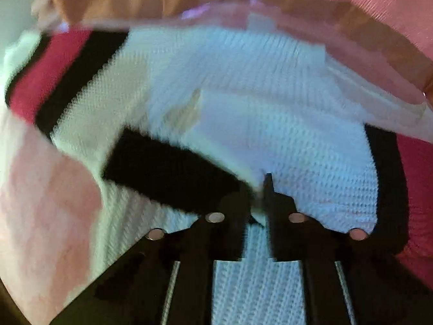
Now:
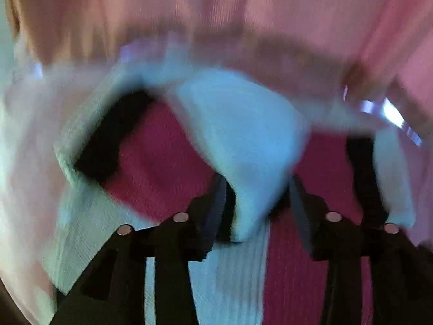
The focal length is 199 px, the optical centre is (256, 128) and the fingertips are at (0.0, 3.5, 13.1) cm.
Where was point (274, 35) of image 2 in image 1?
[380, 25]
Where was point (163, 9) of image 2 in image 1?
out of view
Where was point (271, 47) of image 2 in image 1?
[368, 35]
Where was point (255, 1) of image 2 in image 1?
out of view
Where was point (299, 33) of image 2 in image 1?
[407, 28]
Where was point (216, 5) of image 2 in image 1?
out of view
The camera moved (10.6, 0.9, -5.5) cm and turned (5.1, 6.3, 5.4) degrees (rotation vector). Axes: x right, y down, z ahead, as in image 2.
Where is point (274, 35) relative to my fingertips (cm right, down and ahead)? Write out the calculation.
Match in image 1: (380, 25)
Lens distortion: too large to triangulate
Depth by eye ≈ 29.4 cm
Right of the camera ≈ 2.9 cm
Down from the camera ≈ -14.8 cm
From the fingertips = (right, down, depth) - fingertips = (2.9, -14.8, 29.4) - (0.0, 3.5, 13.1) = (2.9, -18.3, 16.3) cm
If I closed now, would that point be between the fingertips? no
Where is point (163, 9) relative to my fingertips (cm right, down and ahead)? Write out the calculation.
Match in image 1: out of view, so can't triangulate
Depth by eye ≈ 22.7 cm
Right of the camera ≈ -13.5 cm
Down from the camera ≈ -17.2 cm
From the fingertips = (right, down, depth) - fingertips = (-13.5, -17.2, 22.7) - (0.0, 3.5, 13.1) = (-13.5, -20.7, 9.6) cm
If I closed now, would that point be between the fingertips? no
